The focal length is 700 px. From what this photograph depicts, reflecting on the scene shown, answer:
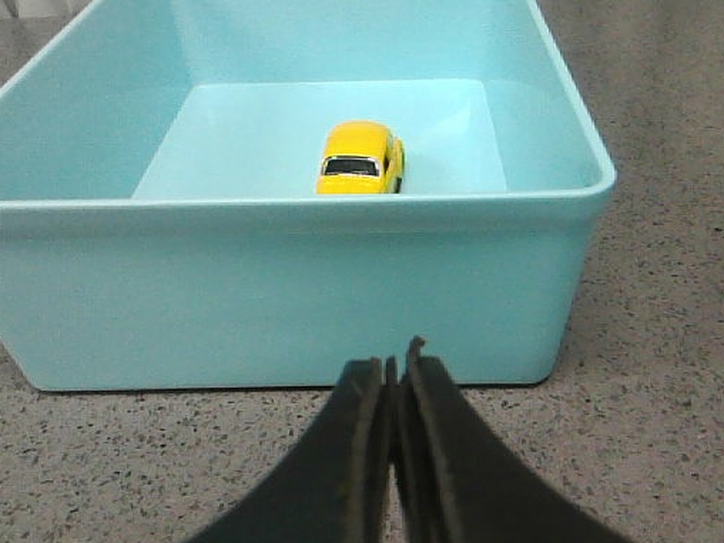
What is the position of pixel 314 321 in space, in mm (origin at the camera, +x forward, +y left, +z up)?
(262, 18, -19)

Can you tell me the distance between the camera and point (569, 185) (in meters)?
0.265

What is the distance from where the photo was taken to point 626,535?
0.237m

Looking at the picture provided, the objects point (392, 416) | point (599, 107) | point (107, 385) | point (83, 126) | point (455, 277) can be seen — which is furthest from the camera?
point (599, 107)

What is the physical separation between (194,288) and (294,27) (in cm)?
29.9

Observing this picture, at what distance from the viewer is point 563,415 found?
0.906 feet

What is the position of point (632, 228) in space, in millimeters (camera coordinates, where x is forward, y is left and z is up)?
(366, -143, 23)

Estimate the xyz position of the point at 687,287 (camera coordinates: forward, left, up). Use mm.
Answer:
(328, -155, -7)

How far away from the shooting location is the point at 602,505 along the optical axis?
246 mm

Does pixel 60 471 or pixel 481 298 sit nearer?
pixel 481 298

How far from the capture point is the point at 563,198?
0.217 m

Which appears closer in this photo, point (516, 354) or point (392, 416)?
point (392, 416)

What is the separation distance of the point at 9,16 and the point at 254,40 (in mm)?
318

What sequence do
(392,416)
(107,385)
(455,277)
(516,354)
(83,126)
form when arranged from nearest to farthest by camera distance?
(392,416), (455,277), (516,354), (107,385), (83,126)

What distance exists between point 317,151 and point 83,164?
14.5 cm

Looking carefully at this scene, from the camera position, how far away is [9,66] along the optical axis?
1.893ft

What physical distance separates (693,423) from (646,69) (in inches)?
13.32

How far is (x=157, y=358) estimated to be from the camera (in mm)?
280

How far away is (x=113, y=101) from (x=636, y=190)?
0.968 ft

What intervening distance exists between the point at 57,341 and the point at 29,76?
117mm

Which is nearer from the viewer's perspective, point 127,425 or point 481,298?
point 481,298

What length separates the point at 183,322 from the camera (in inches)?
10.39

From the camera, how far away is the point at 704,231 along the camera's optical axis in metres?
0.360
